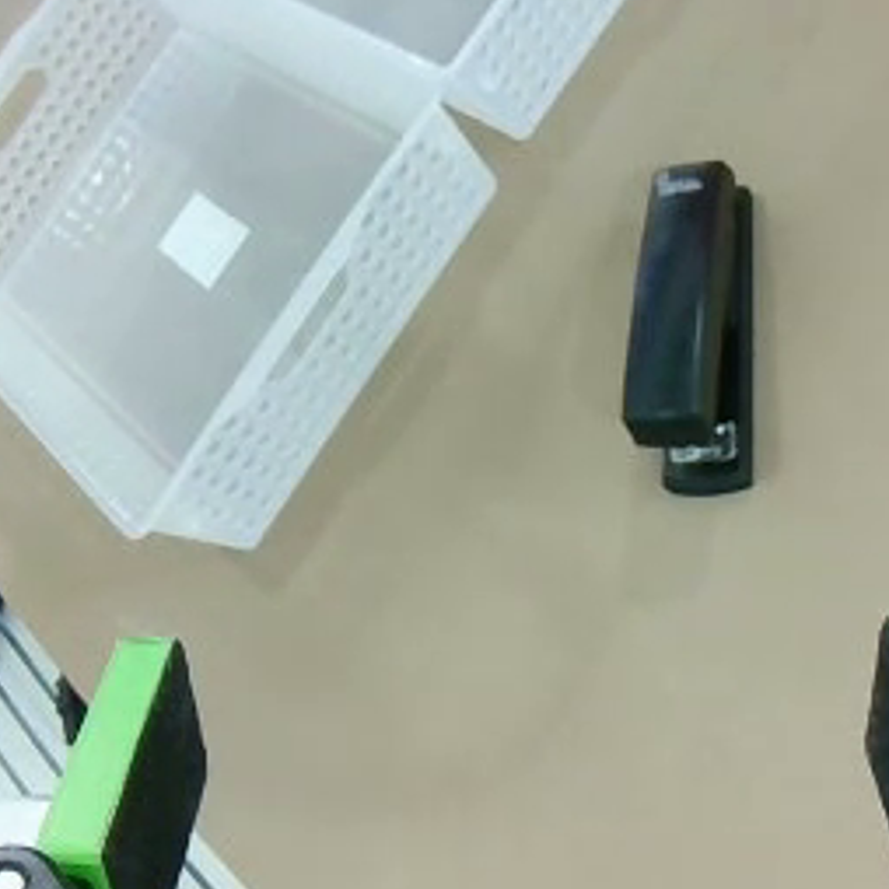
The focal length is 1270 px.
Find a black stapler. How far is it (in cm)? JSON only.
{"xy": [691, 369], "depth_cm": 41.2}
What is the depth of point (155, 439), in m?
0.580
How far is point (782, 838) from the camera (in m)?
0.388
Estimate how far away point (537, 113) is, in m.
0.547
